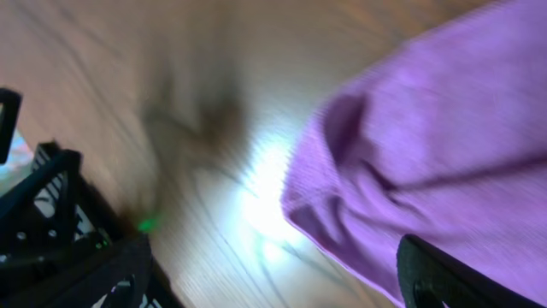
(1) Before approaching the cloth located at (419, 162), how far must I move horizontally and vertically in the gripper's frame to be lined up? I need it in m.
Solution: 0.114 m to the right, 0.025 m down.
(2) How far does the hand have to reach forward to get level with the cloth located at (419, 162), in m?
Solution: 0.120 m.
